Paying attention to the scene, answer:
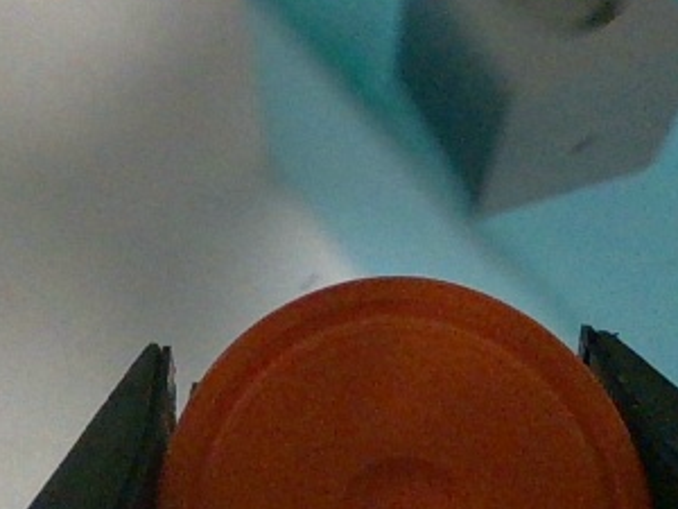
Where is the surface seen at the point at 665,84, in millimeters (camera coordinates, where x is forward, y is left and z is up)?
(348, -124, 65)

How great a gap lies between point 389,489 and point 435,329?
15 millimetres

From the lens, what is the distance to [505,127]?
332 millimetres

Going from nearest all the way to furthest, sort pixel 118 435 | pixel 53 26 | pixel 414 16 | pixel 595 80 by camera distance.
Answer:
pixel 118 435
pixel 595 80
pixel 414 16
pixel 53 26

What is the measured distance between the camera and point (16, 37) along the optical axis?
42.9cm

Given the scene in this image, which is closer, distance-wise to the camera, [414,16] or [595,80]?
[595,80]

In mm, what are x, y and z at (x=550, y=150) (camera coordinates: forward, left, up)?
(358, -83, 41)

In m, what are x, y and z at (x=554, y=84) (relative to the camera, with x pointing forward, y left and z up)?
(0.321, -0.076, 0.060)

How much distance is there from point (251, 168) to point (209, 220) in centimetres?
3.2

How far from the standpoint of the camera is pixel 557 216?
39.4 cm

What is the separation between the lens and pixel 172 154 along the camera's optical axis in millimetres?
395

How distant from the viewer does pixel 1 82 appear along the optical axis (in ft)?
1.349

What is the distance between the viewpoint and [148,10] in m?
0.446

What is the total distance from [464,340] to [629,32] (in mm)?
285

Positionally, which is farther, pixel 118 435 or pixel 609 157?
pixel 609 157

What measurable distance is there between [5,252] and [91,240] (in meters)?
0.035

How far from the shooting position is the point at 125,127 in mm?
402

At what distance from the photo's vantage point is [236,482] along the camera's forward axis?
0.267 ft

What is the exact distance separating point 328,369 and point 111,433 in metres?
0.020

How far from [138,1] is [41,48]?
0.058 metres

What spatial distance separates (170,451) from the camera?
8.3 cm

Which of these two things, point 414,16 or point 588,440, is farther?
point 414,16

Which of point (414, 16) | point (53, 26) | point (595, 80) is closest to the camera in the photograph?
point (595, 80)
